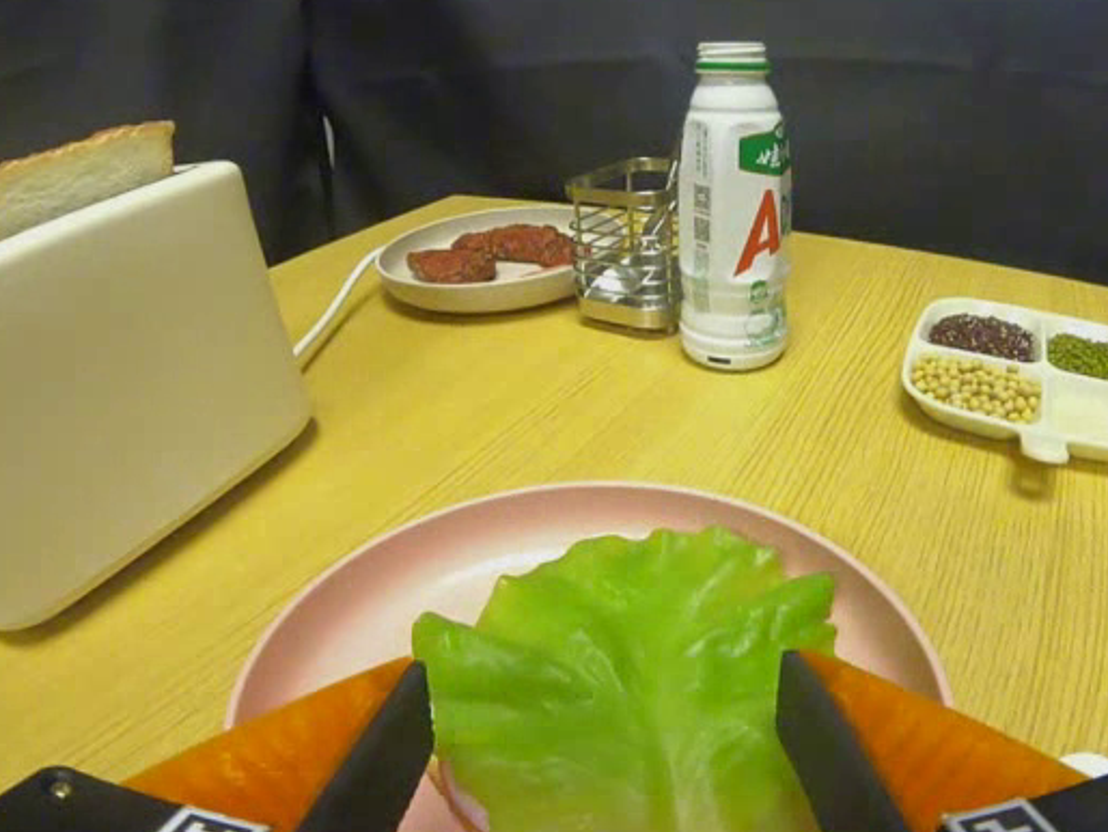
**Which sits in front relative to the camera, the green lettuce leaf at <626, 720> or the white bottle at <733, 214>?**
The green lettuce leaf

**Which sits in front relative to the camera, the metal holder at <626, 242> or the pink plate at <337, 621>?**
The pink plate

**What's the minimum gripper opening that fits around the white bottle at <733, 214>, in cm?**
6.0 cm

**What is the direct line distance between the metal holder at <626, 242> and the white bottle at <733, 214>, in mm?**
97 mm

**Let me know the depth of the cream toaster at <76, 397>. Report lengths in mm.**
212 mm

